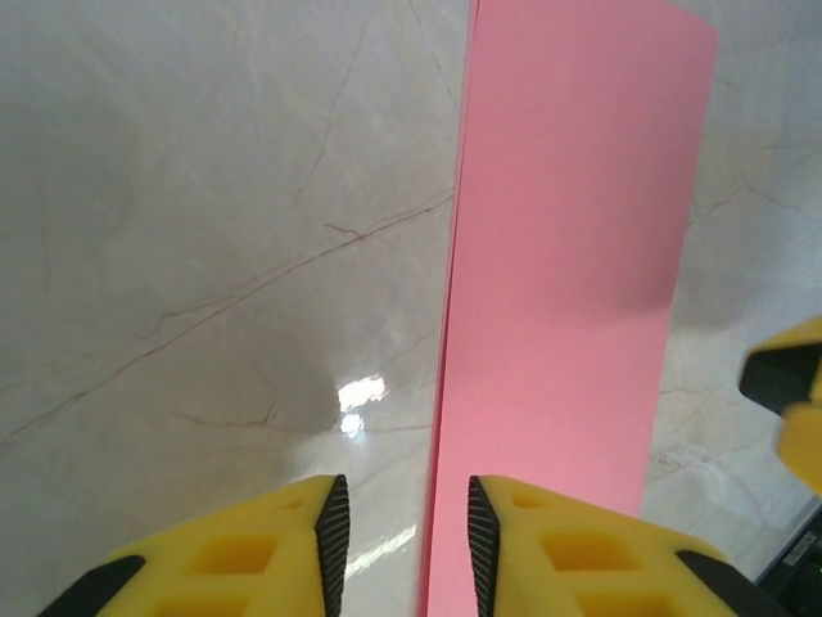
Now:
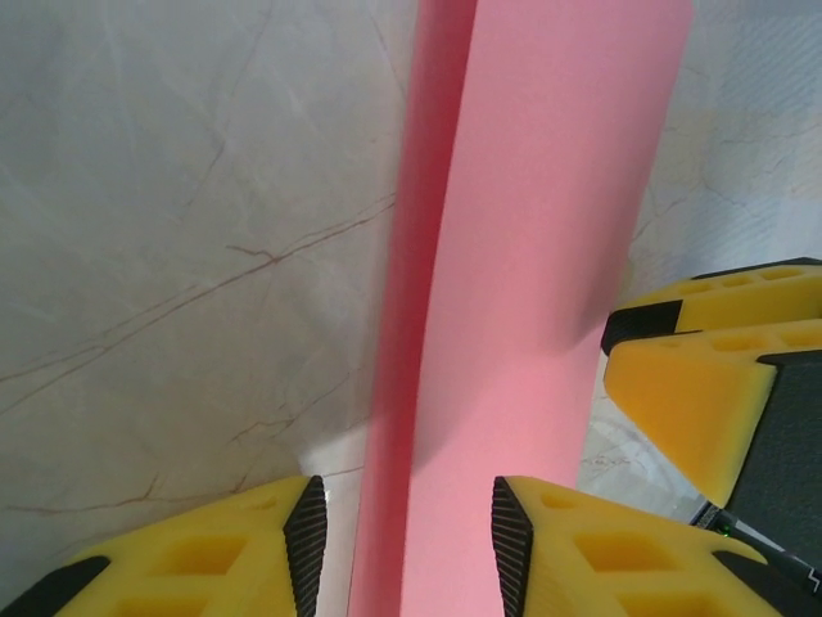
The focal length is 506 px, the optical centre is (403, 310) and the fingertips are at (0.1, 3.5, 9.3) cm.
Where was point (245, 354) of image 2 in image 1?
[338, 312]
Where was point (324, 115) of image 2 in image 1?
[396, 126]
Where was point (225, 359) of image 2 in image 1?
[323, 315]
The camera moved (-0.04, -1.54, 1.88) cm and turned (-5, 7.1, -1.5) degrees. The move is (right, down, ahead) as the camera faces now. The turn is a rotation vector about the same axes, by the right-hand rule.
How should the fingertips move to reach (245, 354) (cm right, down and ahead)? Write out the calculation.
In image 1: (338, 312)
Lens distortion: small
Without the rotation = (338, 312) rotated by (5, -7.1, 1.5) degrees = (273, 265)
Parallax in y = 265 − 354 = -89 px
Pixels from centre = 265 − 310 = -45 px
Depth = (focal length × move down − pixels from centre × move ahead) ÷ parallax = (506 × (-1.54) − (-45) × 1.88) ÷ (-89) = (-779.24 − (-84.6)) ÷ (-89) = -694.64 ÷ (-89) = 7.8 cm
Right of the camera = (x − centre x) × depth ÷ focal length = (245 − 403) × 7.8 ÷ 506 = -2.4 cm
Down from the camera = (y − centre y) × depth ÷ focal length = (354 − 310) × 7.8 ÷ 506 = 0.7 cm
From the fingertips = (right, down, depth) − fingertips = (-2.4, 0.7, 7.8) − (0.1, 3.5, 9.3) = (-2.5, -2.8, -1.5) cm
If I closed now, would that point be between the fingertips? no
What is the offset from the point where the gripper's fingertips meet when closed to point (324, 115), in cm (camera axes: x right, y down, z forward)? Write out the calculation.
In image 1: (396, 126)
Lens distortion: small
Without the rotation = (396, 126) rotated by (5, -7.1, 1.5) degrees = (337, 71)
Parallax in y = 71 − 115 = -44 px
Pixels from centre = 71 − 310 = -239 px
Depth = (focal length × move down − pixels from centre × move ahead) ÷ parallax = (506 × (-1.54) − (-239) × 1.88) ÷ (-44) = (-779.24 − (-449.32)) ÷ (-44) = -329.92 ÷ (-44) = 7.5 cm
Right of the camera = (x − centre x) × depth ÷ focal length = (324 − 403) × 7.5 ÷ 506 = -1.2 cm
Down from the camera = (y − centre y) × depth ÷ focal length = (115 − 310) × 7.5 ÷ 506 = -2.9 cm
From the fingertips = (right, down, depth) − fingertips = (-1.2, -2.9, 7.5) − (0.1, 3.5, 9.3) = (-1.3, -6.4, -1.8) cm
If I closed now, would that point be between the fingertips? no
